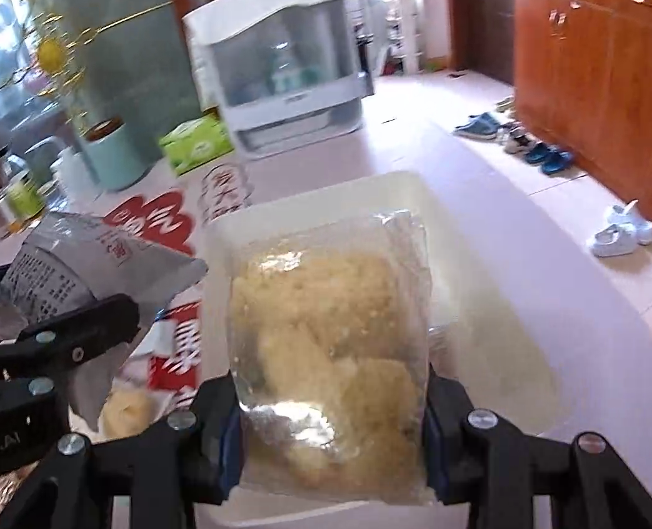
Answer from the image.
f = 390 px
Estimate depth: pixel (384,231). 107 mm
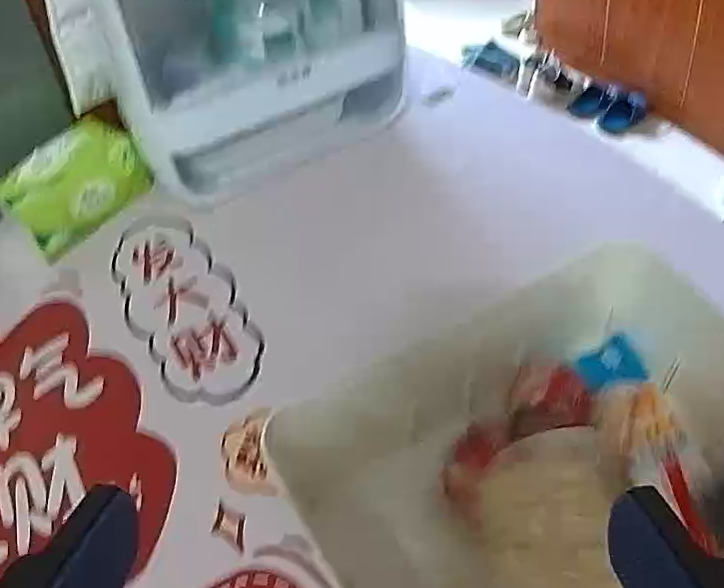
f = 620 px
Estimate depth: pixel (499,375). 339 mm
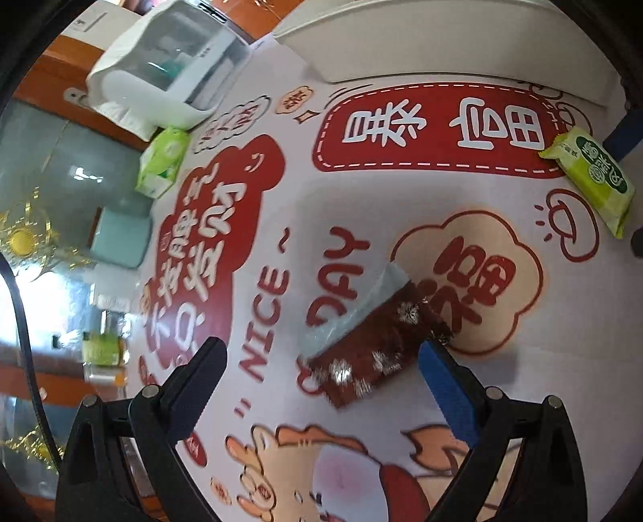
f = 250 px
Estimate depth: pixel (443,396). 79 mm
